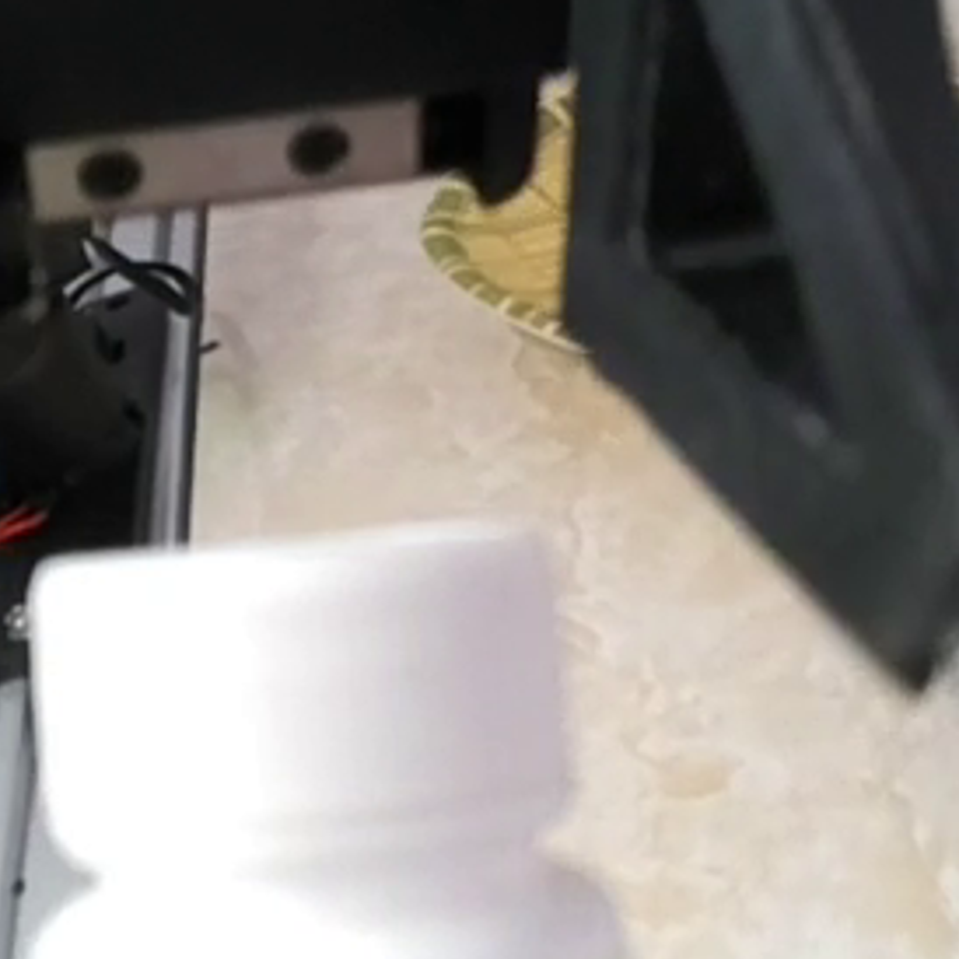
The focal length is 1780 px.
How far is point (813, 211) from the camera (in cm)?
10.3
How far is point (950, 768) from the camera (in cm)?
39.6
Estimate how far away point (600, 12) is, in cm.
13.7
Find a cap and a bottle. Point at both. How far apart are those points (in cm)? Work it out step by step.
Cap: at (355, 687), depth ≈ 7.3 cm
Bottle: at (299, 740), depth ≈ 7.2 cm
Difference in the image plane ≈ 0.3 cm
Depth difference = 7.3 - 7.2 = 0.1 cm
Straight-line distance = √(difference in the image plane² + depth difference²) = √(0.3² + 0.1²) = 0.3 cm
